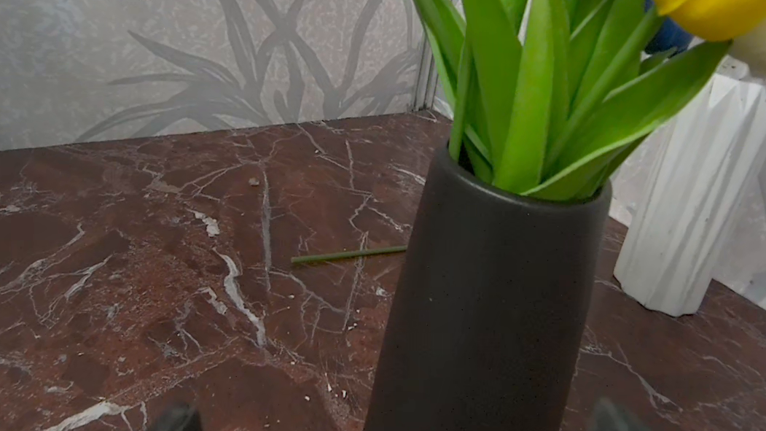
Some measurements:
Question: If the gripper moves 3 cm straight forward, do its fingertips undershoot the position level with the black vase located at (482, 336)? Return JSON.
Answer: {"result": true}

Question: Is the stem located at (375, 251) at a larger or smaller distance from the camera than the black vase located at (482, 336)? Say farther or closer. Return JSON.
Answer: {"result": "farther"}

Question: Is the end effector positioned to the left of the black vase located at (482, 336)? Return JSON.
Answer: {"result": true}

